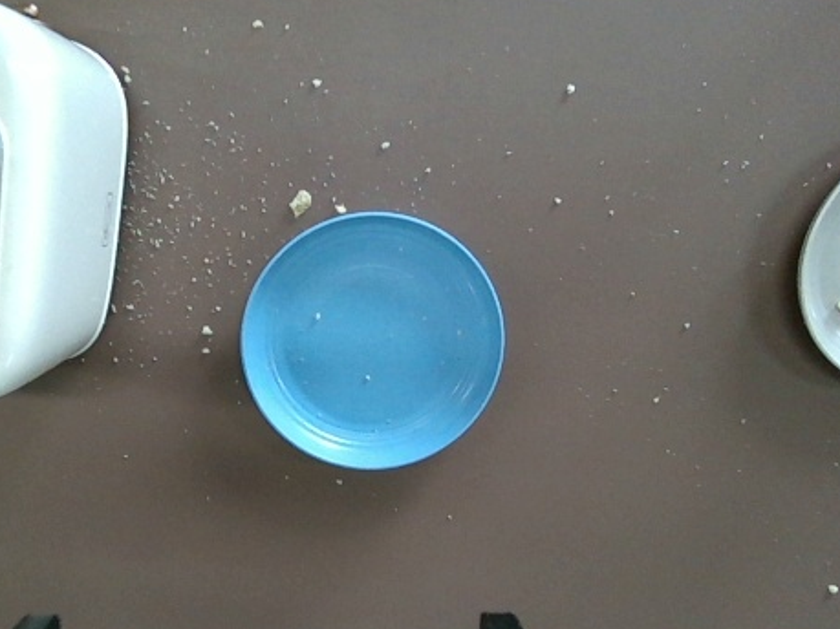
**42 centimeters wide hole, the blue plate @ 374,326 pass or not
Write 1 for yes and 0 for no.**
1

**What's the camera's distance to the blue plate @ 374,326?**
54.6 centimeters.

